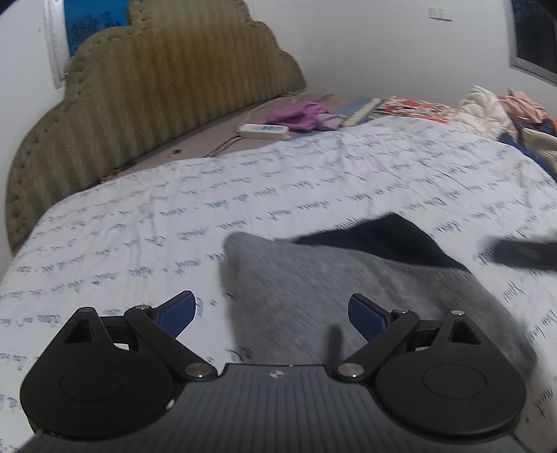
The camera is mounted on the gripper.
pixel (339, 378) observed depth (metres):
0.058
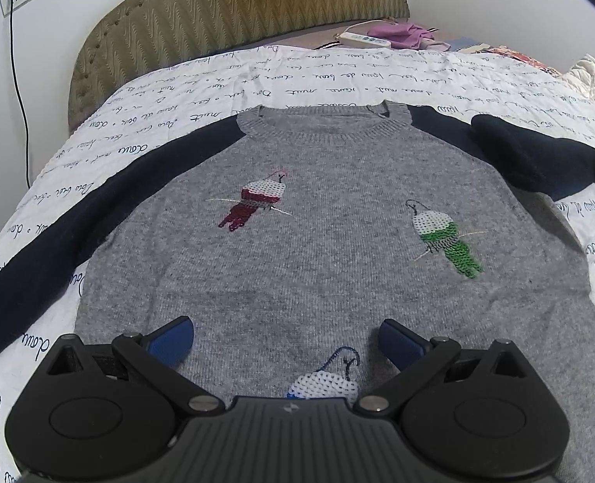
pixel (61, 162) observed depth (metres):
0.346
